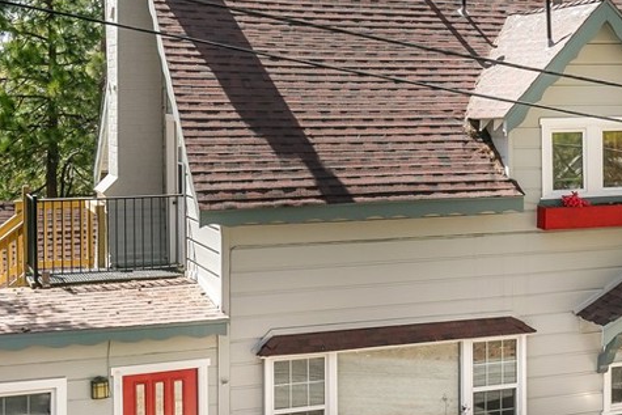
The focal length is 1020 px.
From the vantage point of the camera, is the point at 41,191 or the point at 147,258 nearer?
the point at 147,258

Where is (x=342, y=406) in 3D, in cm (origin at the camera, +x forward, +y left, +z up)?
(1336, -42, -258)

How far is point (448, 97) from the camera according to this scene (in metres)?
14.9

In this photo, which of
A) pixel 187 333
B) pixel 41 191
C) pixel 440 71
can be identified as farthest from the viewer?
pixel 41 191

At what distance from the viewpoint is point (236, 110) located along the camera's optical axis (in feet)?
45.0

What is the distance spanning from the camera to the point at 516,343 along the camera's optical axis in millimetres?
13988

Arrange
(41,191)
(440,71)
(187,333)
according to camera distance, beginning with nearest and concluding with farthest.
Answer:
1. (187,333)
2. (440,71)
3. (41,191)

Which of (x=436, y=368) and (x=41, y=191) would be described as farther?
(x=41, y=191)

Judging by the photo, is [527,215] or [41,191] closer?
[527,215]

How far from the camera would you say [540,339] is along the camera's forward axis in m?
14.1

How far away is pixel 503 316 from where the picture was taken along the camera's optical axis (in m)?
13.8

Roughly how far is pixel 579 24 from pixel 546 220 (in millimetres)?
2746

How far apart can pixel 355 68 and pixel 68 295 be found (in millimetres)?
5080

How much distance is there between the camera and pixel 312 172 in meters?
13.1

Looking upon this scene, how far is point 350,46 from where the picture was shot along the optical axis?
15.2 m

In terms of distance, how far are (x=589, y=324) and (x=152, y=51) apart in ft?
25.2

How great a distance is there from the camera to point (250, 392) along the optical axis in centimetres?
1296

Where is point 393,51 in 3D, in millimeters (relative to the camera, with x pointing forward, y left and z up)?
(15401, -1252, 2359)

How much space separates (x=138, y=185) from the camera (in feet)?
52.0

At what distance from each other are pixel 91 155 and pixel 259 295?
54.3 ft

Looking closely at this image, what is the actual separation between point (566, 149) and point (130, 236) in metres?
6.58

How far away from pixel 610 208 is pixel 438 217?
2520mm

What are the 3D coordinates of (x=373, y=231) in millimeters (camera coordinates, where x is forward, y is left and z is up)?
(13337, -825, -306)
